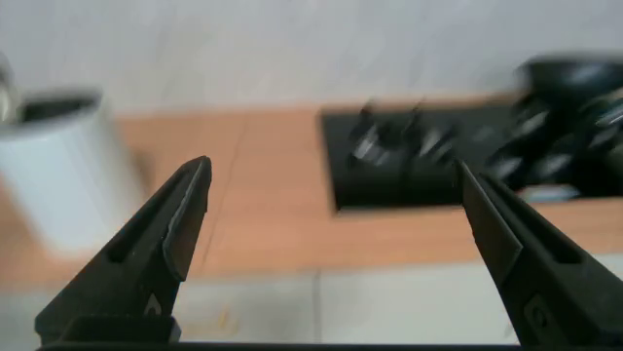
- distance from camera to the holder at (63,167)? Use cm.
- About 38.8cm.
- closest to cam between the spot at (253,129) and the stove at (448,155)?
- The stove at (448,155) is in front.
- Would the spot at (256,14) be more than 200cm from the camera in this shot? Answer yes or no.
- no
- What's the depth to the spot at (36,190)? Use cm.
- Maybe 39.0cm.
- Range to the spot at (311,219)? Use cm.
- I'd estimate 47.5cm.
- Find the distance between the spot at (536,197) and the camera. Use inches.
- Somewhere near 19.8in.
